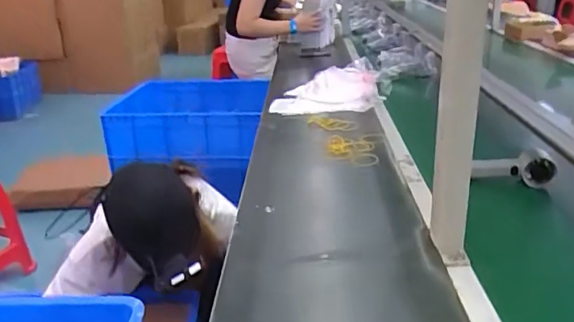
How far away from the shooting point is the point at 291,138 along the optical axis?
1258mm

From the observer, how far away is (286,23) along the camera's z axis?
6.945 ft

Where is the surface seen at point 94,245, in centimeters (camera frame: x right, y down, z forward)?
(-41.4, 18.2, 112.6)

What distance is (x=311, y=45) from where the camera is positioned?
7.131 feet

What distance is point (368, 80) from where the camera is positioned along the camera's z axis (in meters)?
1.50

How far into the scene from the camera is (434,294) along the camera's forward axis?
0.62 meters

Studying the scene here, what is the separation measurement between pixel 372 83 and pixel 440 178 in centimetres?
80.3

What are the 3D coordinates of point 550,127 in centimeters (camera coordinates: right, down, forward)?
(68.5, -8.7, 135.9)

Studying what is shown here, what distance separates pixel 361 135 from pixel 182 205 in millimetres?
423

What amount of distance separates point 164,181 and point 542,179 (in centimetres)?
75.5

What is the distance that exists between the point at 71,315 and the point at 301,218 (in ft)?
1.45

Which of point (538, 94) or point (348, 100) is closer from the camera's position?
point (348, 100)

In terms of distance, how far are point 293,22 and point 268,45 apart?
165 millimetres

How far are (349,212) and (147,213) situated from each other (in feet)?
1.35

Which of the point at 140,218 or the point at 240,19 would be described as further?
the point at 240,19

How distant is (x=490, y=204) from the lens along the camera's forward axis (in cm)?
89.5

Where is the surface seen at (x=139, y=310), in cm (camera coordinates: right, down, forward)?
(-21.2, 21.6, 75.3)

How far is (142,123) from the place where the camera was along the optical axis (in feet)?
5.70

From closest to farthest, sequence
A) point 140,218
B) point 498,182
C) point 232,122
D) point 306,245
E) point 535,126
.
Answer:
point 306,245, point 498,182, point 140,218, point 535,126, point 232,122

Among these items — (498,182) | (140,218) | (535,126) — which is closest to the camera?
(498,182)

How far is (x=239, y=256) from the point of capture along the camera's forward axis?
782 mm

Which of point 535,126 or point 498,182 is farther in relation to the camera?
point 535,126

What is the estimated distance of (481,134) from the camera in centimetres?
138.1
